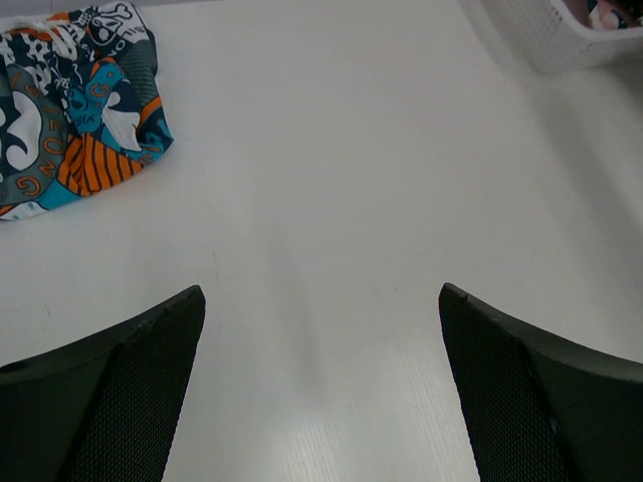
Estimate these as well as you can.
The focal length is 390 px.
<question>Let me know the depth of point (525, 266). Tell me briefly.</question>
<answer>Point (525, 266) has a depth from the camera of 18.3 inches.</answer>
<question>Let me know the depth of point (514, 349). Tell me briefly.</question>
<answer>Point (514, 349) has a depth from the camera of 3.6 inches.</answer>
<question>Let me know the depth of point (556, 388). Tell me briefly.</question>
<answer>Point (556, 388) has a depth from the camera of 2.9 inches.</answer>
